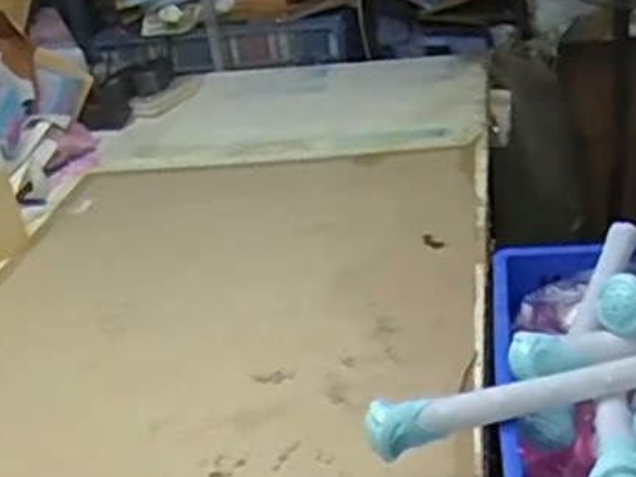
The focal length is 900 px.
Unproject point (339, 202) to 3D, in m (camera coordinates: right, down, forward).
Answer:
(0.035, -0.058, 1.446)

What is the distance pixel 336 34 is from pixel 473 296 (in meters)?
1.007

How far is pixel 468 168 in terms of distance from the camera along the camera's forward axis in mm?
1473

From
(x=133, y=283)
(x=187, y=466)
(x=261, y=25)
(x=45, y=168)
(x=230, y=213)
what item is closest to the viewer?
(x=187, y=466)

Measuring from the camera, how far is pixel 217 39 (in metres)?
1.962

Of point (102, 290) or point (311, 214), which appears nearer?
point (102, 290)

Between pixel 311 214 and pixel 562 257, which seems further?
pixel 311 214

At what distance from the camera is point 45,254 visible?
4.550 feet

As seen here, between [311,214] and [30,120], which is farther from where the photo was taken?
[30,120]

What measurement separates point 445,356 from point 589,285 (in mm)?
183

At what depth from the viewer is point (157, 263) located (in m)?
1.305

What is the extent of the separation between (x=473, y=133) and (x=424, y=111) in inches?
4.77

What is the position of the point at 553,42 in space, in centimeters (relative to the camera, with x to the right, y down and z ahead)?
(56.5, -47.1, 213.2)

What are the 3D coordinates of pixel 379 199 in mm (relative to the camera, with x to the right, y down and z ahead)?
(99, -63, 1445)

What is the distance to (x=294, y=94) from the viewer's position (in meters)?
1.750

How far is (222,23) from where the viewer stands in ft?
6.400

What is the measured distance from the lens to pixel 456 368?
1032 millimetres

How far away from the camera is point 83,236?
1423mm

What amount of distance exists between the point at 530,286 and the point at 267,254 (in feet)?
1.397

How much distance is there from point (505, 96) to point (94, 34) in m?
0.941

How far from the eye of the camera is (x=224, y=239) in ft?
4.380

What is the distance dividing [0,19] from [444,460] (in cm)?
119.4

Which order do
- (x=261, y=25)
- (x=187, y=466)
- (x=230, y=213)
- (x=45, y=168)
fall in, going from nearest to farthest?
1. (x=187, y=466)
2. (x=230, y=213)
3. (x=45, y=168)
4. (x=261, y=25)
